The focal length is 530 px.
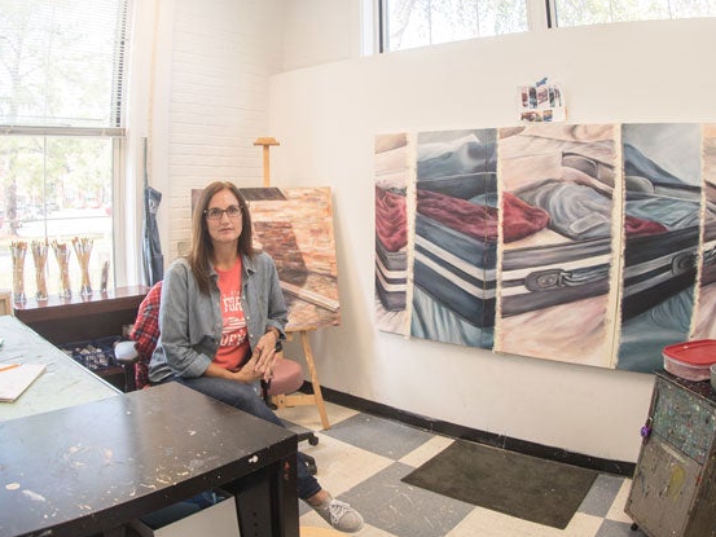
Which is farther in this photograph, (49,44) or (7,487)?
(49,44)

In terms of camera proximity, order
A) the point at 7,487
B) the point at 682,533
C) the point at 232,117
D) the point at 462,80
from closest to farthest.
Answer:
the point at 7,487 < the point at 682,533 < the point at 462,80 < the point at 232,117

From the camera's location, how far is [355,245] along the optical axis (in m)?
3.67

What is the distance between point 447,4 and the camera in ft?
11.0

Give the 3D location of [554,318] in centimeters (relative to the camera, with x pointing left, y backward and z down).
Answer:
(-106, -293, 26)

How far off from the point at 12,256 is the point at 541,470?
3.30m

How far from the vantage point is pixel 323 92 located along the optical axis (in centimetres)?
374

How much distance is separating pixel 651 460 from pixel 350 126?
8.34 ft

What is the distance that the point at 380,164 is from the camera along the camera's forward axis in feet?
11.3

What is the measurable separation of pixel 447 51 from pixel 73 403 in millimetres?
2717

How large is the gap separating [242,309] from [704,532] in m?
2.10

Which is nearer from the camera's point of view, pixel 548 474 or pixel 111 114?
pixel 548 474

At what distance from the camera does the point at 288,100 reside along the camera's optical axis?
3.98 metres

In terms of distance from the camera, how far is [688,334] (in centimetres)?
268

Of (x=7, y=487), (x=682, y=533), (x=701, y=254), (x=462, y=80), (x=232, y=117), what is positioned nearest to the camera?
(x=7, y=487)

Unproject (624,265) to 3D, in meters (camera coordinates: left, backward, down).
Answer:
(-1.36, -2.76, -0.02)

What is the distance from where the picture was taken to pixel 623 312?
2.78 metres

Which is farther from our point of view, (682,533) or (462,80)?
(462,80)

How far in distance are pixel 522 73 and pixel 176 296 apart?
220 cm

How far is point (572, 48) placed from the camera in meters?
2.78

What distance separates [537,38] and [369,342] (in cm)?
216

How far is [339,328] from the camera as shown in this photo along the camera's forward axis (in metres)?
3.84

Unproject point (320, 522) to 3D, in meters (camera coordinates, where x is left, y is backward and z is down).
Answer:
(0.17, -2.48, 1.13)
